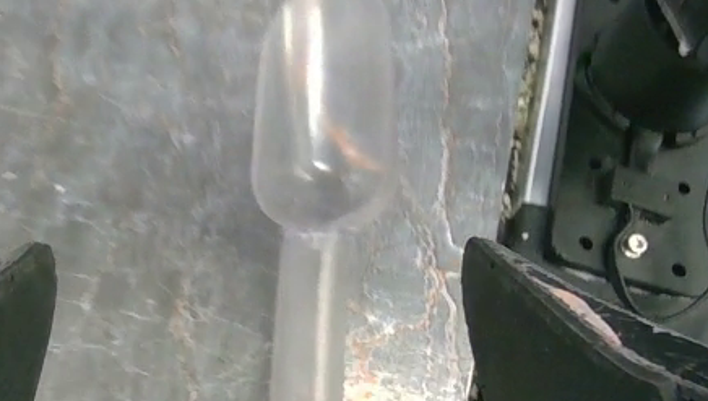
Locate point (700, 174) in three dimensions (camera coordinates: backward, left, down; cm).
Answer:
(-33.8, -15.5, -1.2)

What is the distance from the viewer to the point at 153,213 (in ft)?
0.991

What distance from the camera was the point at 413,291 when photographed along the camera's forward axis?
12.06 inches

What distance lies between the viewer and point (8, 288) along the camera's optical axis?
0.382 ft

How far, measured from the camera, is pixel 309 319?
29.5 cm

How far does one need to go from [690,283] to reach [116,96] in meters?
0.267

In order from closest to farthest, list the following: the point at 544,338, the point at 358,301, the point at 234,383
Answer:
the point at 544,338 → the point at 234,383 → the point at 358,301

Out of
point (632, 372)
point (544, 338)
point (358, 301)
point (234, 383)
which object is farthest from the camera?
point (358, 301)

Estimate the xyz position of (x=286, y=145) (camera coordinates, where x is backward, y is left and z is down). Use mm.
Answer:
(-322, 32, -26)

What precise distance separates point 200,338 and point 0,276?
0.572ft

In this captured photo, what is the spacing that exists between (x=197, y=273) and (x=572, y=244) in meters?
0.161

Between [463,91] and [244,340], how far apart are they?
160 millimetres

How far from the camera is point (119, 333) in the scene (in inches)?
11.03

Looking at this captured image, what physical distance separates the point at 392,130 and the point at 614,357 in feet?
0.815

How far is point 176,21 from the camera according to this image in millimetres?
343

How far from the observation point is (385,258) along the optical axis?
31.0 cm

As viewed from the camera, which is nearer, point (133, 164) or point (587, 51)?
point (133, 164)

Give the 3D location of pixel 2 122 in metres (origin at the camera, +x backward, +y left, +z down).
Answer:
(-0.308, 0.164, -0.036)

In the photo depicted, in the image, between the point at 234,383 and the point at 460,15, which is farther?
the point at 460,15

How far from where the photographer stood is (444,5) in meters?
0.369

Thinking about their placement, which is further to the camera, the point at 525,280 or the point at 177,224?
the point at 177,224

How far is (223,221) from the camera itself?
12.03 inches

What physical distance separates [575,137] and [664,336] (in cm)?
24.9
